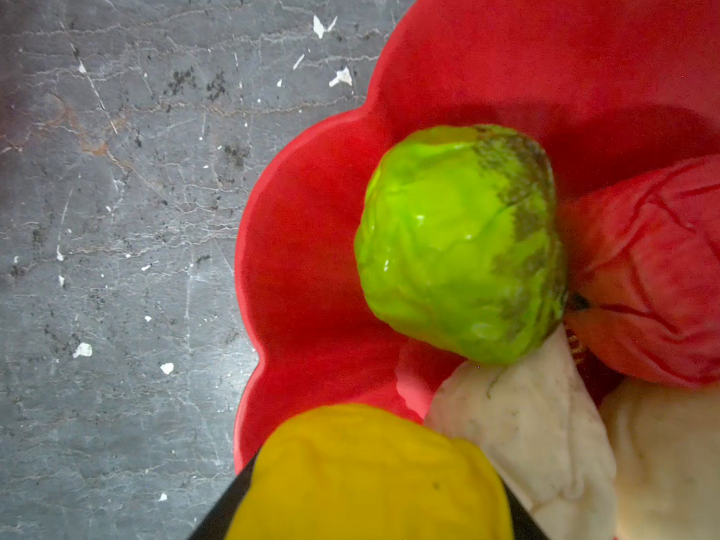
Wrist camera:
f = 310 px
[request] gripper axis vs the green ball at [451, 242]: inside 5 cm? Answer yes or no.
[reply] no
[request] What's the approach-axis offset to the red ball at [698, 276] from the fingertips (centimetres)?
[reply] roughly 1.0 cm
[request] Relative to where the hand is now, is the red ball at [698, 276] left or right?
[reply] right
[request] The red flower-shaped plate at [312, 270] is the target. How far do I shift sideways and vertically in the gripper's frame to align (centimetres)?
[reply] left 2.3 cm, up 3.4 cm
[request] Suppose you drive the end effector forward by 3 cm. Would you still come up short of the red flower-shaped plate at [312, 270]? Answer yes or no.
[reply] yes
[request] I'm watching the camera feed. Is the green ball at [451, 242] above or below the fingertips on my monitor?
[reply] above
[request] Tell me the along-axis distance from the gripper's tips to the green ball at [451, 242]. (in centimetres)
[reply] roughly 1.3 cm
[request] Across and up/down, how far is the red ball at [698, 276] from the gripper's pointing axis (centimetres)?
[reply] right 8.6 cm, up 5.2 cm
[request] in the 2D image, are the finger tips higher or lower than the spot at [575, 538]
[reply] higher
